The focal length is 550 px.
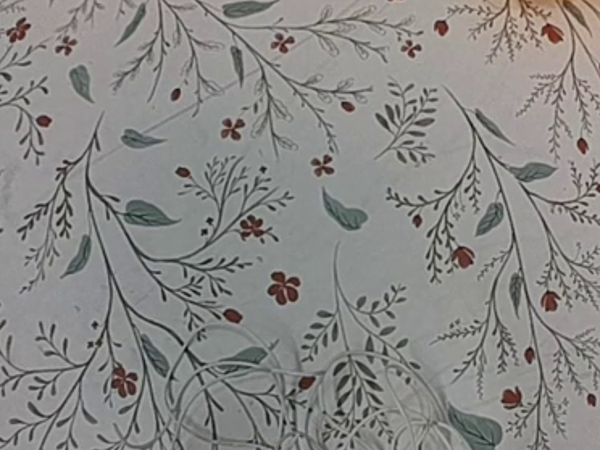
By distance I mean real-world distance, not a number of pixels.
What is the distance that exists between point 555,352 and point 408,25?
0.208 meters

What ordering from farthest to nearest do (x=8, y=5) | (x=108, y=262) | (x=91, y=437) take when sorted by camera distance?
1. (x=8, y=5)
2. (x=108, y=262)
3. (x=91, y=437)

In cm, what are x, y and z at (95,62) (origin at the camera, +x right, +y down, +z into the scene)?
(-12.7, -10.3, 31.8)

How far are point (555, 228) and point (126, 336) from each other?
0.236 meters

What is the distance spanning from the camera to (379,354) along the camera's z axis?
0.864ft

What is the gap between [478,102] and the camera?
301mm

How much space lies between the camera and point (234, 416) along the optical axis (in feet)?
0.846

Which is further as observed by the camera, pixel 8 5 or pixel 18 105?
pixel 8 5

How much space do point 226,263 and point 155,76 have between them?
12.3cm

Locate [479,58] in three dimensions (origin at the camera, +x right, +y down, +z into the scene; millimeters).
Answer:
(106, -102, 309)

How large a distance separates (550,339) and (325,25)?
222mm

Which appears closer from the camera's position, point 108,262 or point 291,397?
point 291,397

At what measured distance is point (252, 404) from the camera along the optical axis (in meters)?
0.259

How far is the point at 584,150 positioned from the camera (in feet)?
0.954

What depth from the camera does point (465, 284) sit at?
0.892 ft

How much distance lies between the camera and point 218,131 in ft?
0.986

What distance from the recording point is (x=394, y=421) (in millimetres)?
254

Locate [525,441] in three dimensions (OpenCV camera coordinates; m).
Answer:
(0.114, 0.109, 0.248)

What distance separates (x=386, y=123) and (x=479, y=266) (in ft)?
0.306

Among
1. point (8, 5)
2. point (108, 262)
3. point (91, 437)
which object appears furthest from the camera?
point (8, 5)

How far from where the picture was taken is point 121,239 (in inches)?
11.24
